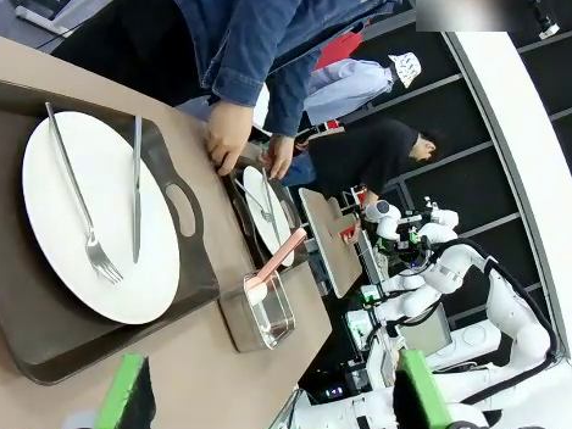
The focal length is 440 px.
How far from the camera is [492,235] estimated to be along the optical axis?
180.41 inches

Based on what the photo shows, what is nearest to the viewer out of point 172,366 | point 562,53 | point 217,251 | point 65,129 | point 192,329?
point 65,129

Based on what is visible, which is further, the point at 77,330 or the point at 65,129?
the point at 65,129

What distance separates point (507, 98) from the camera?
4115mm

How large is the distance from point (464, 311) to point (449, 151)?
1.788 m

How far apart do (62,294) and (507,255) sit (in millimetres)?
4987

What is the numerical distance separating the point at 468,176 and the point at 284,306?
14.180 ft

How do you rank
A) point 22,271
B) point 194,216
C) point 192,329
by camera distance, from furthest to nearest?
point 194,216 → point 192,329 → point 22,271

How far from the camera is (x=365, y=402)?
3.553 feet

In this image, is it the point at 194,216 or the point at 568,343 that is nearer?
the point at 194,216

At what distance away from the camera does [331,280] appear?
2.158 metres

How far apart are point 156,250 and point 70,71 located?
0.270m

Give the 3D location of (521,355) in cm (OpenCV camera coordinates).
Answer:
(63.5, 36.8, 103.2)

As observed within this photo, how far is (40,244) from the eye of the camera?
35.1 centimetres

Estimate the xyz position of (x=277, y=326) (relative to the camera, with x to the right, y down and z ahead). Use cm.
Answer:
(-1.5, 20.9, 81.4)

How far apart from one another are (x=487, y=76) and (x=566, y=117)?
0.972 metres

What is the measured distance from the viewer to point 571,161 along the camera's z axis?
3992 mm

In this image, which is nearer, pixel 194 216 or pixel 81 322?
pixel 81 322

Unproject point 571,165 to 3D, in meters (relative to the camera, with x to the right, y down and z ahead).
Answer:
(3.009, -0.557, 3.994)

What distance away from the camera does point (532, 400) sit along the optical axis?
374.2 cm

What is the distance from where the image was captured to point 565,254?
4.051 metres

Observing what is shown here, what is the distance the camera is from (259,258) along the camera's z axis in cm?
90.2

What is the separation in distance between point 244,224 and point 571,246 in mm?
4410
